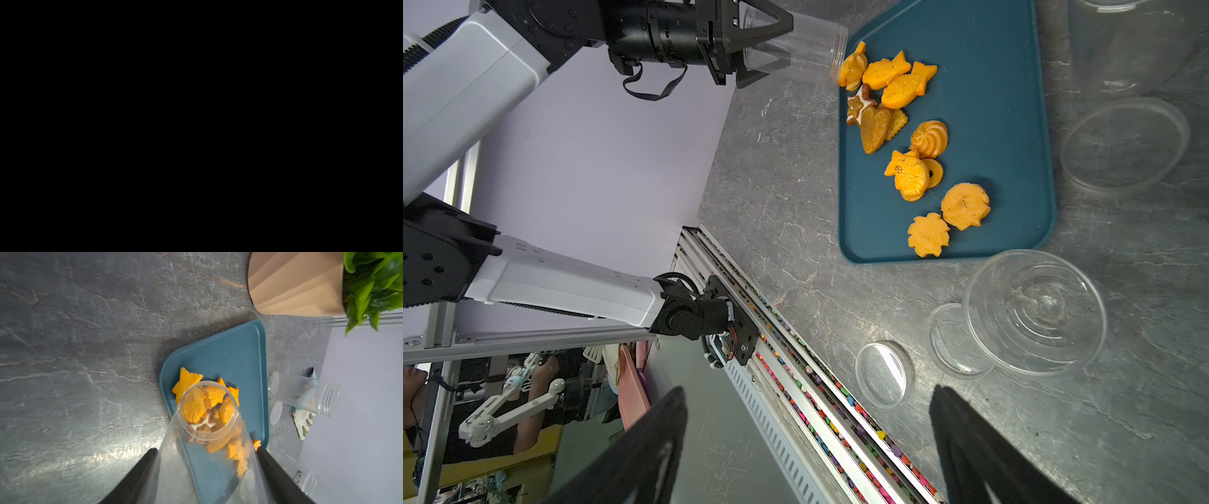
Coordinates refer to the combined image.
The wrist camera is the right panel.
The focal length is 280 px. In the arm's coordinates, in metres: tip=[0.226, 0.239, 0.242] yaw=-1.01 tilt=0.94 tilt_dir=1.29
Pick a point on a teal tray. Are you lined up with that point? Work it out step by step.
Teal tray: at (991, 65)
Going straight down, the gripper lands at: (978, 340)
Offset right in the image ≈ 0.036 m
Offset up in the image ≈ 0.250 m
Image right, in the arm's axes = (cos(yaw), sin(yaw)) = (cos(-1.01), sin(-1.01)) = (0.532, -0.847)
Image up, in the arm's axes = (-sin(yaw), cos(yaw)) = (0.847, 0.532)
Move = offset right · image right + offset up · image up = 0.036 · (0.532, -0.847) + 0.250 · (0.847, 0.532) = (0.231, 0.103) m
Goal = tip + move = (0.226, 0.239) + (0.231, 0.103) = (0.457, 0.342) m
Distance to move = √(0.231² + 0.103²) = 0.253 m
Lined up (within 0.02 m)? 0.253 ≥ 0.02, so no
